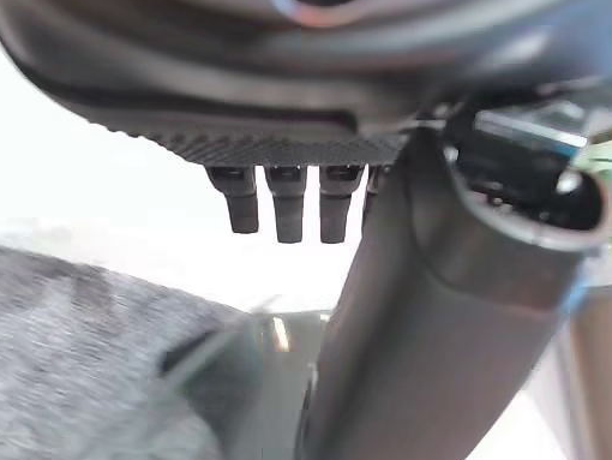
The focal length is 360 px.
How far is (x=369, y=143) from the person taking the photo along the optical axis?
0.079 meters

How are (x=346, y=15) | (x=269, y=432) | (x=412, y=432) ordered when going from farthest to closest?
(x=269, y=432) > (x=412, y=432) > (x=346, y=15)

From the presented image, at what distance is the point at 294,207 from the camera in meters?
0.171

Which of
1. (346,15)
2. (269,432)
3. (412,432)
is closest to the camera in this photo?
(346,15)

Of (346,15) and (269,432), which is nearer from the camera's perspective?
(346,15)

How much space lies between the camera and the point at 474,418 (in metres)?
0.059

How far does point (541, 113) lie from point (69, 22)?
0.199ft

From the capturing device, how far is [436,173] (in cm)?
4.9

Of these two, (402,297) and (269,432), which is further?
(269,432)

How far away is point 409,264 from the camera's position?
50 mm

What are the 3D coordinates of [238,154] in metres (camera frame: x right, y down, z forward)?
(-0.016, -0.018, 0.088)

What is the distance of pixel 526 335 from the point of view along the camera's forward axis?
0.160 ft

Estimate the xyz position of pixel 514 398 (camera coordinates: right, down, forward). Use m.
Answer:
(0.035, 0.029, 0.059)

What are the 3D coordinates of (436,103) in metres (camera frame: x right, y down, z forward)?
(0.018, -0.017, 0.051)

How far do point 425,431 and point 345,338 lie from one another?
0.072 ft

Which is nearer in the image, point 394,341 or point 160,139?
point 394,341

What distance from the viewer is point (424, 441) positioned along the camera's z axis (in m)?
0.064

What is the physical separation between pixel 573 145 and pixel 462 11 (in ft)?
0.074

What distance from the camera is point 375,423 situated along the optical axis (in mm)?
64

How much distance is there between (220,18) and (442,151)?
0.108ft

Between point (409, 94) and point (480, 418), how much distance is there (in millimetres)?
54

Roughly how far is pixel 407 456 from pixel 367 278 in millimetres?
38

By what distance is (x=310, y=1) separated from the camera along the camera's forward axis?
0.043m
